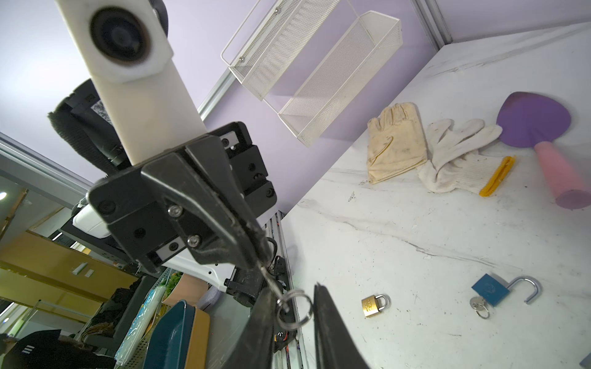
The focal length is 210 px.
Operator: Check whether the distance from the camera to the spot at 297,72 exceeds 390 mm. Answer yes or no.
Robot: yes
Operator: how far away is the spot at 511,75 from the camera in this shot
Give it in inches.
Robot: 15.2
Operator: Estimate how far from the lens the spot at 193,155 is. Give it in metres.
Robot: 0.114
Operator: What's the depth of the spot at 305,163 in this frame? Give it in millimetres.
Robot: 705
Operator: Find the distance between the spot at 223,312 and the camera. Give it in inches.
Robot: 25.7
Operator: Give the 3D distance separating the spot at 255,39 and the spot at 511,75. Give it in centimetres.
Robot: 54.4
